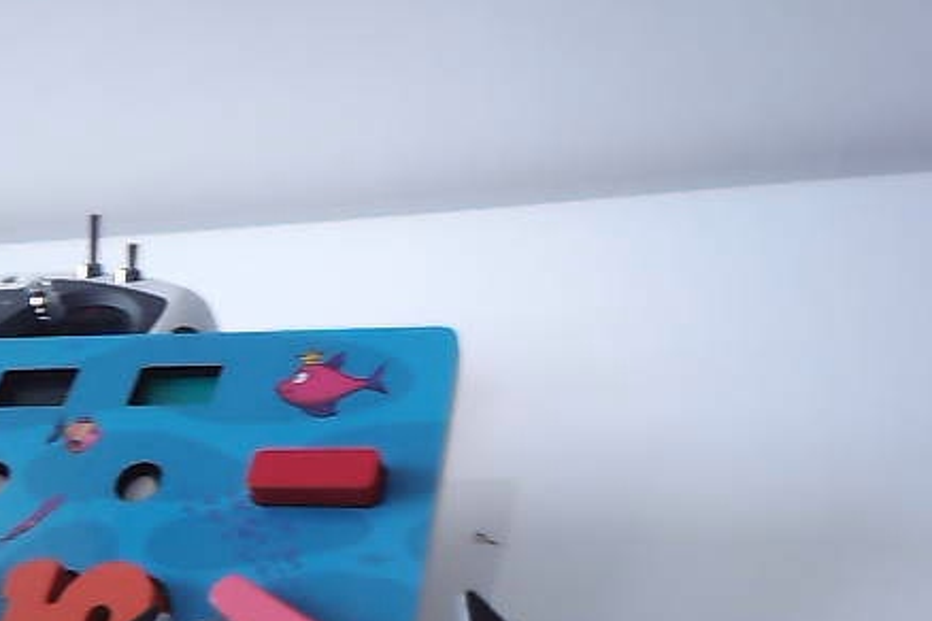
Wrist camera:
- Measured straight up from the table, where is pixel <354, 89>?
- It's 6.4 centimetres up.
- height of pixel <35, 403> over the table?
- Its height is 6.4 centimetres.
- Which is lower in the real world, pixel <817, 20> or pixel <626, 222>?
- It's pixel <626, 222>.
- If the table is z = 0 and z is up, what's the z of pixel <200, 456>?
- Its height is 5.8 centimetres.
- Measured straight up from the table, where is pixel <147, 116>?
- Its height is 6.3 centimetres.
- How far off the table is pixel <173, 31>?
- Its height is 10.6 centimetres.
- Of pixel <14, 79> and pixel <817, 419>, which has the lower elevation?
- Pixel <817, 419> is lower.
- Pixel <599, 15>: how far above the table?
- Its height is 8.5 centimetres.
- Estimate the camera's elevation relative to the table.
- It's 18.5 centimetres up.
